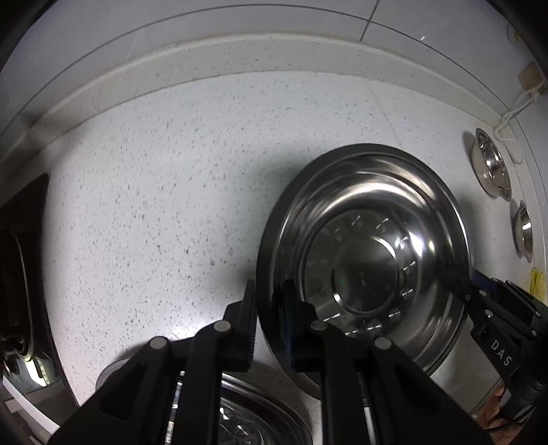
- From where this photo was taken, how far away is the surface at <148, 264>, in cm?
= 14.8
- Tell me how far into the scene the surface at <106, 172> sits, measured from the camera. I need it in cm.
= 15.9
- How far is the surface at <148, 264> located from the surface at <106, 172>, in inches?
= 4.3
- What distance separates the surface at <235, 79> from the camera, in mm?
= 190
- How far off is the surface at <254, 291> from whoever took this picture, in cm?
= 11.3
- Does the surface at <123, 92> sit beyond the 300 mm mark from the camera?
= No
